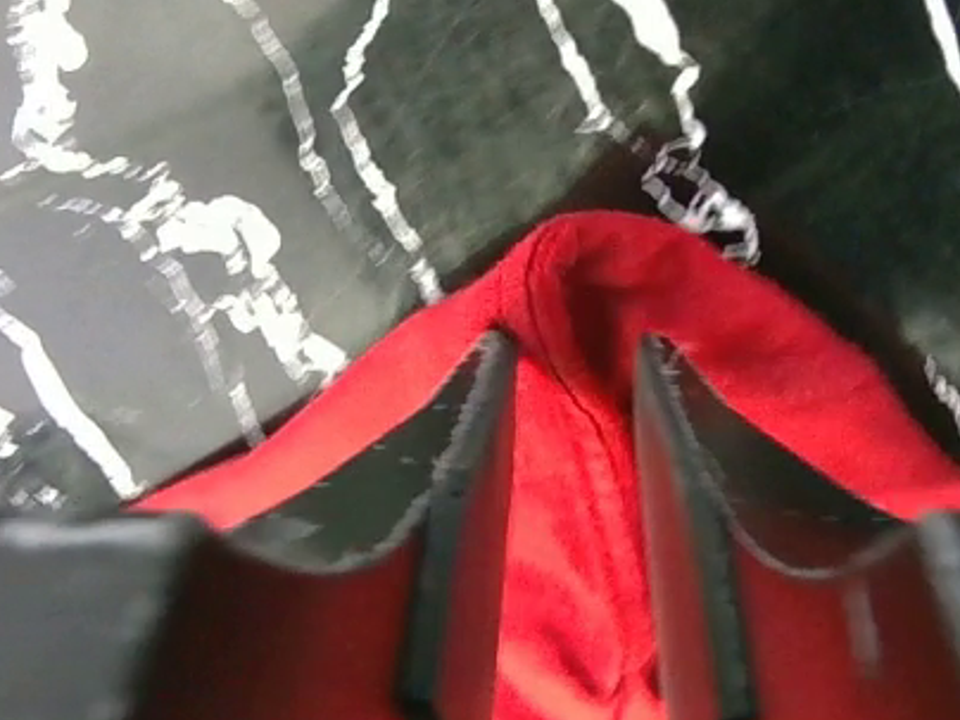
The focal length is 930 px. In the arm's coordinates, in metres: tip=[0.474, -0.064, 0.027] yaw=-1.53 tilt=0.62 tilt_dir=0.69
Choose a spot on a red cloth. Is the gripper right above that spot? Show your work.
Red cloth: pixel (592, 281)
Where the gripper would land: (585, 342)
Error right in the image ≈ 0.000 m
Error up in the image ≈ 0.010 m
Image right, in the arm's axes = (cos(yaw), sin(yaw)) = (cos(-1.53), sin(-1.53)) = (0.041, -0.999)
Image up, in the arm's axes = (-sin(yaw), cos(yaw)) = (0.999, 0.041)
Move = error right × image right + error up × image up = 0.000 × (0.041, -0.999) + 0.010 × (0.999, 0.041) = (0.010, 0.000) m
New position = tip + move = (0.474, -0.064) + (0.010, 0.000) = (0.484, -0.064) m
Length of the move = √(0.010² + 0.000²) = 0.010 m
Lined up (within 0.02 m)? 0.010 < 0.02, so yes
